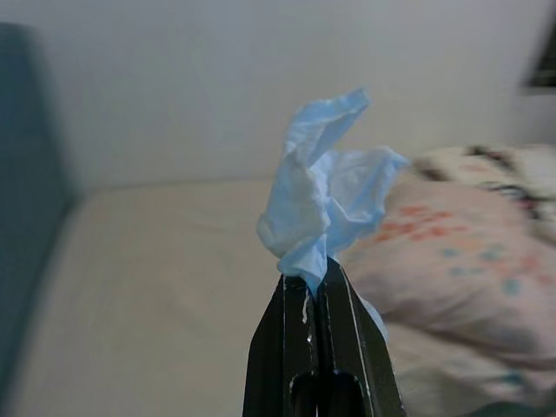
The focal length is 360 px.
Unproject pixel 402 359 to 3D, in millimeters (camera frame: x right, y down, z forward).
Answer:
(214, 267, 620)

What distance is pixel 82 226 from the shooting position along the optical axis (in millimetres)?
894

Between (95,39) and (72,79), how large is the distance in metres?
0.121

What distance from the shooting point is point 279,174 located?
0.109m

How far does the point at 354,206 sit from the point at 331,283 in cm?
3.2

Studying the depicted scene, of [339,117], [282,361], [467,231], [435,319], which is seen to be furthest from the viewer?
[467,231]

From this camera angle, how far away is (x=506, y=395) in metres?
0.602

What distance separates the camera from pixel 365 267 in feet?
2.302

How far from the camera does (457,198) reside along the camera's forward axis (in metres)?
0.897

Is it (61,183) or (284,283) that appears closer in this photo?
(284,283)

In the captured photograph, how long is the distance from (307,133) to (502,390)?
699 mm

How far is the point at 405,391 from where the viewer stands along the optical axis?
1.982ft

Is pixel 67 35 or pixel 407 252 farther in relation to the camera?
pixel 67 35

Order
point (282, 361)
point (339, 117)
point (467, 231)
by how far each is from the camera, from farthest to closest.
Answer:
1. point (467, 231)
2. point (339, 117)
3. point (282, 361)

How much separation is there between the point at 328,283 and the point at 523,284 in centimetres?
71.2

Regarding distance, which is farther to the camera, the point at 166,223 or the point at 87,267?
the point at 166,223

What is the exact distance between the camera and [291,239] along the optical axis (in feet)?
0.327

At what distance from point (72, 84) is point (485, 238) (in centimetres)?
106.7

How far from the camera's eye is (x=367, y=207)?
11.1 cm

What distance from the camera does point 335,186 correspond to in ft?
0.372

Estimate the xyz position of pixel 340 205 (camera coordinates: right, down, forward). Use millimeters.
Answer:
(18, -1, 106)

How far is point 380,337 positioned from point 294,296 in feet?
0.068

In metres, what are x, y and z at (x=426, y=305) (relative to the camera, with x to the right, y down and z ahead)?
(0.265, 0.178, 0.640)
